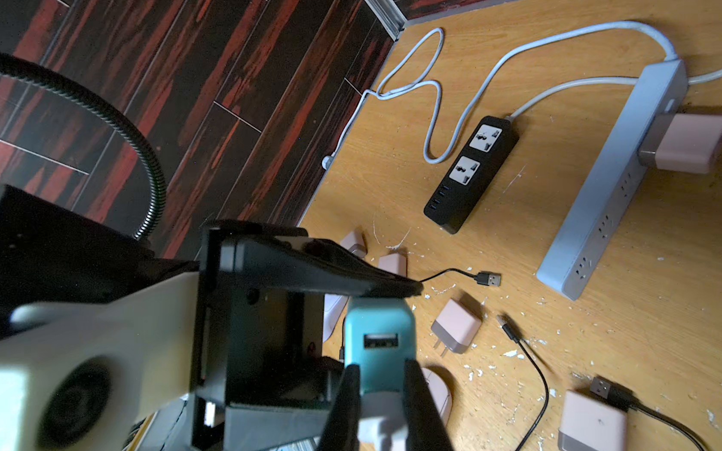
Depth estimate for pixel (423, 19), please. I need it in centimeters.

The depth is 65.7 cm.

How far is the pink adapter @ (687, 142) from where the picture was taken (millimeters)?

223 mm.

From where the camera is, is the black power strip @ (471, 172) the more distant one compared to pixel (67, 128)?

No

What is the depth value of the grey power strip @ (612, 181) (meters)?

The depth is 0.253 m.

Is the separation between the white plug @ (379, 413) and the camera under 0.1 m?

Yes

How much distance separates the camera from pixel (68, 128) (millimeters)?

Approximately 520 mm.

